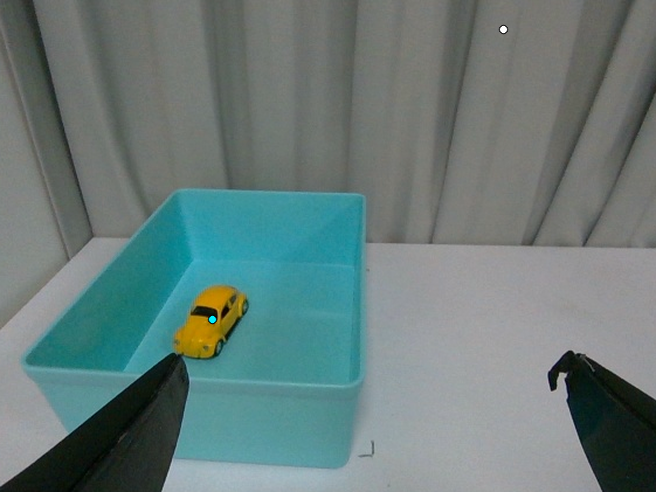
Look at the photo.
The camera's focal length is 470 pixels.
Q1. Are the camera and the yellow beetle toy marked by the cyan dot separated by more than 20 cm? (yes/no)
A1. Yes

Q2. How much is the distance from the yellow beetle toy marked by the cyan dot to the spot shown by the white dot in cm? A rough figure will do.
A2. 40 cm

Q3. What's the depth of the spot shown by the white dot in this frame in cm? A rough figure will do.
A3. 47 cm

